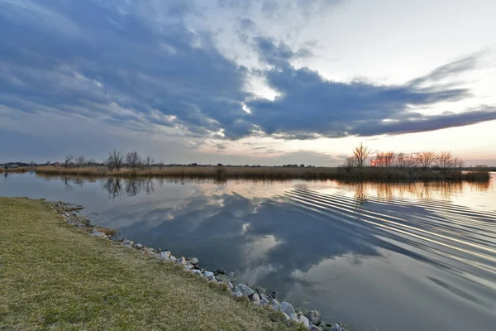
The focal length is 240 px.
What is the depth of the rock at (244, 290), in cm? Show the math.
Edges: (235, 285), (253, 293)
True size ≈ 37.7 cm
Size in the image = √((253 - 235)² + (293 - 285)²) = 20 px
Depth = focal length · true size / size in the image = 240 · 37.7 / 20 = 452.4 cm
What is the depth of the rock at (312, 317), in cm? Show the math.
Edges: (308, 310), (319, 325)
True size ≈ 31.7 cm
Size in the image = √((319 - 308)² + (325 - 310)²) = 19 px
Depth = focal length · true size / size in the image = 240 · 31.7 / 19 = 400.4 cm
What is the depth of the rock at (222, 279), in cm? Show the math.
Edges: (215, 276), (230, 280)
True size ≈ 38.2 cm
Size in the image = √((230 - 215)² + (280 - 276)²) = 16 px
Depth = focal length · true size / size in the image = 240 · 38.2 / 16 = 573.0 cm
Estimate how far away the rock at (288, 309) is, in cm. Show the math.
Edges: (280, 303), (295, 312)
True size ≈ 30.8 cm
Size in the image = √((295 - 280)² + (312 - 303)²) = 17 px
Depth = focal length · true size / size in the image = 240 · 30.8 / 17 = 434.8 cm
